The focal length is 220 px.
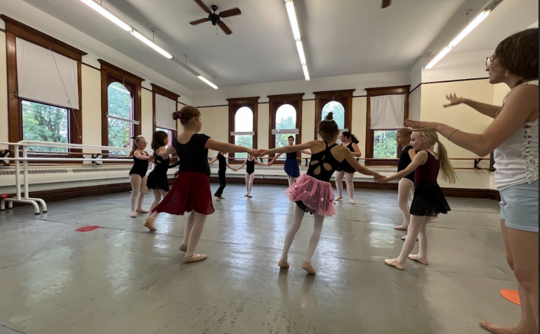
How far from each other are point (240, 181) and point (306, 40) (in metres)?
5.66

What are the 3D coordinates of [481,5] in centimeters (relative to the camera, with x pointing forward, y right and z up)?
(420, 398, 304)

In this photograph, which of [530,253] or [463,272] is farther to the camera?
[463,272]

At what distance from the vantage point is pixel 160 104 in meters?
8.23

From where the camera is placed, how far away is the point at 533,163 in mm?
785

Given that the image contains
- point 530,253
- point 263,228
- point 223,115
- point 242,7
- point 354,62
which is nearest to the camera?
point 530,253

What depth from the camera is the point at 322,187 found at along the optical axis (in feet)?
5.68

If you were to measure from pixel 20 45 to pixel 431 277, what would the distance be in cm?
750

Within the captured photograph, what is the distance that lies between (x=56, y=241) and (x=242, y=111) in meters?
7.86

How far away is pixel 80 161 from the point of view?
221 inches

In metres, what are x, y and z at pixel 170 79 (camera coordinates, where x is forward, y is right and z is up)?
(8.72, -3.87, 3.40)

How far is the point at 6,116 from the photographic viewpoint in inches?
168

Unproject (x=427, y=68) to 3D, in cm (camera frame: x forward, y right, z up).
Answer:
(616, 435, 271)

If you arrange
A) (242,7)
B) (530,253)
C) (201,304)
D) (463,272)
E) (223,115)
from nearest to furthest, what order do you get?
(530,253) → (201,304) → (463,272) → (242,7) → (223,115)

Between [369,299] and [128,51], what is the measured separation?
800cm

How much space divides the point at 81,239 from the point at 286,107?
7.73 m

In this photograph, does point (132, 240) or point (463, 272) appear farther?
point (132, 240)

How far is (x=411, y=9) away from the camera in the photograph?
4461 mm

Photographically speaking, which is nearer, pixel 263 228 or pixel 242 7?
pixel 263 228

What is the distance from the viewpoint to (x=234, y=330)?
3.77ft

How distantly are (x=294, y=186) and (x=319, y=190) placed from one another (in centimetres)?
21

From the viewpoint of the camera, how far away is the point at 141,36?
4.83m

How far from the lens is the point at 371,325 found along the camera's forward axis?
1202mm
